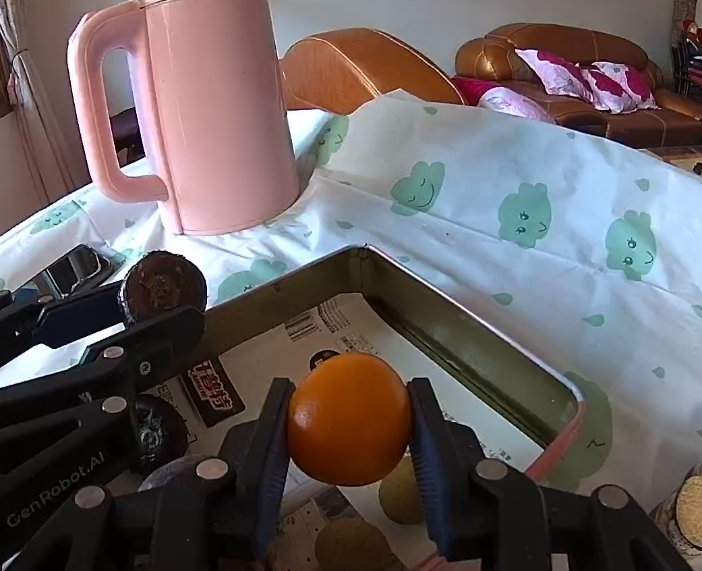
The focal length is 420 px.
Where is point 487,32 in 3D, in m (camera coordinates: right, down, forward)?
(0.912, -1.685, 2.280)

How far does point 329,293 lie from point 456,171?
0.579 ft

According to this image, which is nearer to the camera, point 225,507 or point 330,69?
point 225,507

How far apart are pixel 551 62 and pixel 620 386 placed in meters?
2.42

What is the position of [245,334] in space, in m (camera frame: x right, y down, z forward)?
(-0.056, 0.026, 0.214)

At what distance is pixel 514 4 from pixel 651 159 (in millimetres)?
2789

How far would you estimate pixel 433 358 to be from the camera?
21.7cm

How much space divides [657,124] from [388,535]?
2862mm

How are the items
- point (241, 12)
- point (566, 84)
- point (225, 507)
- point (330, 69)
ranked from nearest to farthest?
point (225, 507) → point (241, 12) → point (330, 69) → point (566, 84)

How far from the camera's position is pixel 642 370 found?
0.19 m

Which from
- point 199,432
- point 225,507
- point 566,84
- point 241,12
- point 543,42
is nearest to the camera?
point 225,507

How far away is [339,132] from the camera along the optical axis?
396 mm

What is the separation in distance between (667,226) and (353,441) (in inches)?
12.20

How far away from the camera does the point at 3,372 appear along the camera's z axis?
218 mm

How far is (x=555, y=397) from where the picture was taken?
0.493ft

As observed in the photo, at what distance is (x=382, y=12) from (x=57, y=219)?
2.34 metres

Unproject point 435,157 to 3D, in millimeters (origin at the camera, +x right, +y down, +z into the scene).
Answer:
(75, -113, 349)

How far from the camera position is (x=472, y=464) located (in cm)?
7.4

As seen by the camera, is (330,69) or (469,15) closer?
(330,69)

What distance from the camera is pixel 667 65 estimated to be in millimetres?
2745

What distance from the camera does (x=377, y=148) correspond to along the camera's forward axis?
37.7 centimetres

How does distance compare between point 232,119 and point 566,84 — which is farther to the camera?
point 566,84

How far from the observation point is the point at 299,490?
16.3 centimetres
